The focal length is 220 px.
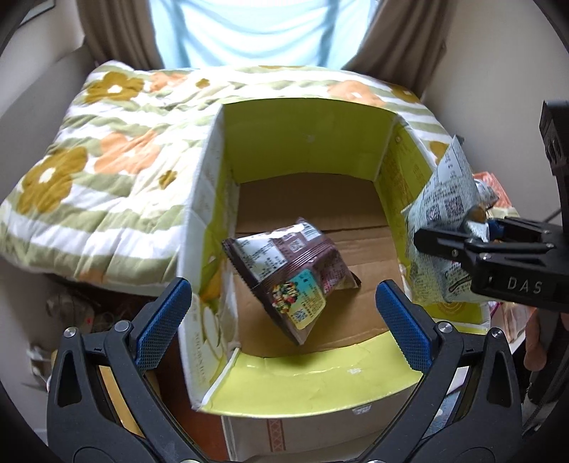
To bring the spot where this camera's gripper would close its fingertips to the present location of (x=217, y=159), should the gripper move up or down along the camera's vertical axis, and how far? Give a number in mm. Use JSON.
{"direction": "up", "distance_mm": 100}

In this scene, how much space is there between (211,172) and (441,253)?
209 millimetres

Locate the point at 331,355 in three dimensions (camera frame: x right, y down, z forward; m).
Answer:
(0.050, 0.148, 0.203)

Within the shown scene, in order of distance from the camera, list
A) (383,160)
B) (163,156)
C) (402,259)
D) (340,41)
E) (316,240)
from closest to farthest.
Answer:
1. (316,240)
2. (402,259)
3. (383,160)
4. (163,156)
5. (340,41)

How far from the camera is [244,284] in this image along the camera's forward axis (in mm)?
247

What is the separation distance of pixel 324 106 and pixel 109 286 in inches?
26.03

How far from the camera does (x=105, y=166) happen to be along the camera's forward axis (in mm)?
513

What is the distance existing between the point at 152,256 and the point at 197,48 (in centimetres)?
132.1

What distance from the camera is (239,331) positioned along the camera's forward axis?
0.222 meters

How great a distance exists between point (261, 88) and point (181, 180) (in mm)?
579

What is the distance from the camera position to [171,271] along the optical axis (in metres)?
0.435

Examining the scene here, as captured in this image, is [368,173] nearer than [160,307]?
No

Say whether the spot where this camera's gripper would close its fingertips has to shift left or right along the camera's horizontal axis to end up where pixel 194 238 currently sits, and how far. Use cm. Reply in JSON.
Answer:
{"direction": "left", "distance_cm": 7.1}

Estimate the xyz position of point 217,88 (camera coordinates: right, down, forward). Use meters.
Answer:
(-0.292, -0.565, 0.801)

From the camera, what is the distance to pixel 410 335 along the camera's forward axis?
0.069 meters

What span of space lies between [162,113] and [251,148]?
711 millimetres

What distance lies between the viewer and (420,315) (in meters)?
0.073

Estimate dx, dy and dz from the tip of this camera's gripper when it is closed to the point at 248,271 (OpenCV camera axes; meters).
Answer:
(-0.033, 0.013, 0.065)

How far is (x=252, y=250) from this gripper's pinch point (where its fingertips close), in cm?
7.5

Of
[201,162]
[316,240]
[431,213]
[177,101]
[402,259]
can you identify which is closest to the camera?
[431,213]

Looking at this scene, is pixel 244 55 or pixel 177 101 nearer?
pixel 177 101

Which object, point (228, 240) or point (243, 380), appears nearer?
point (243, 380)

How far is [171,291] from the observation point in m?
0.091

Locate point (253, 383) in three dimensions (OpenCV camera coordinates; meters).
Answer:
(-0.026, 0.137, 0.144)

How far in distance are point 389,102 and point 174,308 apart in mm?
1193

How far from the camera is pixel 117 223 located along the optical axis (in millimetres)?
454

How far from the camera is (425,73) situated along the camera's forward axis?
38.71 inches
